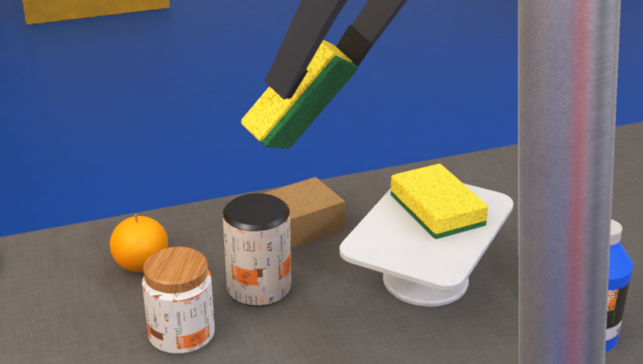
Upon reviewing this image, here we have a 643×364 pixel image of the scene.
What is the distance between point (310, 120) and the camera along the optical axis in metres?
0.813

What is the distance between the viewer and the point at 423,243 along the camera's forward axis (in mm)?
1038

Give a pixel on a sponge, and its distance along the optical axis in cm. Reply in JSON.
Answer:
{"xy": [305, 103], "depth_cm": 76.4}

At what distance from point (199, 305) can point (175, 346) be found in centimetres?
5.4

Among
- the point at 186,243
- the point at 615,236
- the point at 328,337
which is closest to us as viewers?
the point at 615,236

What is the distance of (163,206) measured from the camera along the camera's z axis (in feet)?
7.973

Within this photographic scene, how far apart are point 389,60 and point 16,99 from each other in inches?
48.25

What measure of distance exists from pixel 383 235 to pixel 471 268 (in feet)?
0.354

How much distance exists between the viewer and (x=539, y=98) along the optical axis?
0.559 m

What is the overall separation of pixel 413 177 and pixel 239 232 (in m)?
0.220

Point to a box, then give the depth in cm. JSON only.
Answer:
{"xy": [312, 210], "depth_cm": 116.5}

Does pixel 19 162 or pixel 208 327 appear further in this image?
pixel 19 162

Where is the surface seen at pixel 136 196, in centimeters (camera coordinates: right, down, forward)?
(-48.3, 3.8, 247.1)

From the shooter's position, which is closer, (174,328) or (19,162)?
(174,328)

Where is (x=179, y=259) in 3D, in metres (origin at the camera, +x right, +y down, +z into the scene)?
(-0.148, 0.081, 0.987)

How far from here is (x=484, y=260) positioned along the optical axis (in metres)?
1.151

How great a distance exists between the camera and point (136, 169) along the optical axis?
259.3 cm

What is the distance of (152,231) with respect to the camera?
1102mm

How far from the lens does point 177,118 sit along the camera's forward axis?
285.5cm
